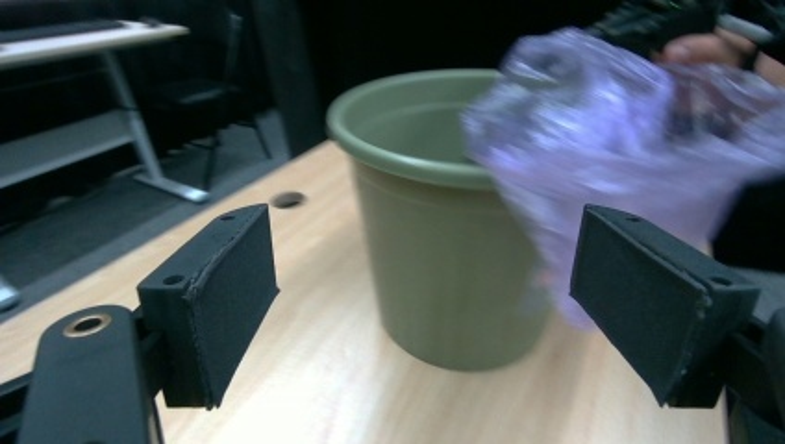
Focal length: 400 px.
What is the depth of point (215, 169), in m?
2.13
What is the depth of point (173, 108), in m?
1.79
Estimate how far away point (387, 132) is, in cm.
37.3
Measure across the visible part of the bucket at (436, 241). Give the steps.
Physical span ~ 26.8 cm
Opposite edges: (406, 75), (474, 370)
Span in pixels = sqrt((474 - 406)**2 + (370 - 75)**2) = 303 px
